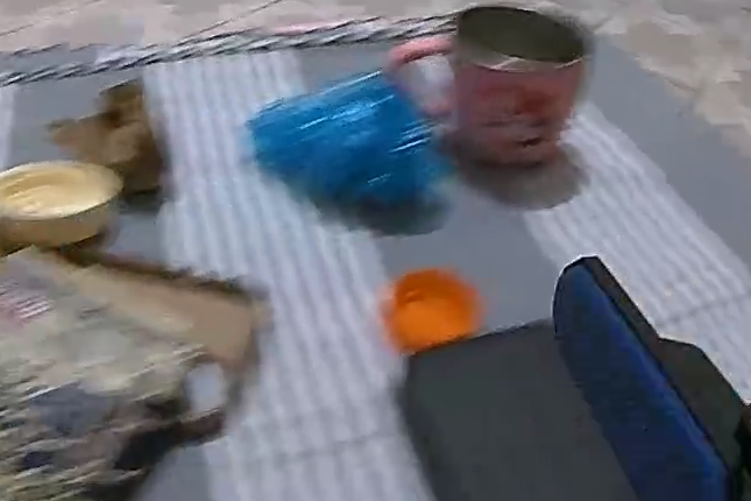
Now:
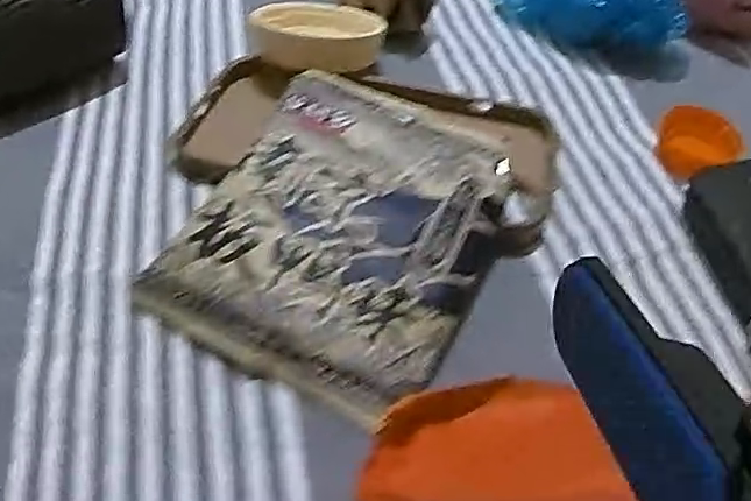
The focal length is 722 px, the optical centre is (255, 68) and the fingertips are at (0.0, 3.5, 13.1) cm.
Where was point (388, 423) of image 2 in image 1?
out of view
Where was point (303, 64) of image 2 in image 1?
[23, 239]
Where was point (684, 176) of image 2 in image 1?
[403, 353]
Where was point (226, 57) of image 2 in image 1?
out of view
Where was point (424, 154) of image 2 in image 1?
[109, 343]
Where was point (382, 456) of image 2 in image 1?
out of view
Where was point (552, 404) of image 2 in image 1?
out of view
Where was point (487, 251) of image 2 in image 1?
[157, 444]
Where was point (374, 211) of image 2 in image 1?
[52, 402]
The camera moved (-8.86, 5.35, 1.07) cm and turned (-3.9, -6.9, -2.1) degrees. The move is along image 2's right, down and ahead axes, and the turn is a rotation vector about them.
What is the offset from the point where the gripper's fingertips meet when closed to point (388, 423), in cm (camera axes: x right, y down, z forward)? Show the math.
Same point in image 1: out of view, so can't triangulate
Estimated depth ≈ 17.7 cm
Right of the camera ≈ 3.6 cm
Down from the camera ≈ 9.7 cm
From the fingertips = (right, down, depth) − fingertips = (3.6, 9.7, 17.7) − (0.0, 3.5, 13.1) = (3.6, 6.2, 4.6) cm
Between the fingers? no
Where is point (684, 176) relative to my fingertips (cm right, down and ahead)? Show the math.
Same point in image 1: (403, 353)
Lens distortion: too large to triangulate
Estimated depth ≈ 25.9 cm
Right of the camera ≈ 17.8 cm
Down from the camera ≈ 4.5 cm
From the fingertips = (right, down, depth) − fingertips = (17.8, 4.5, 25.9) − (0.0, 3.5, 13.1) = (17.8, 1.0, 12.8) cm
Between the fingers? no
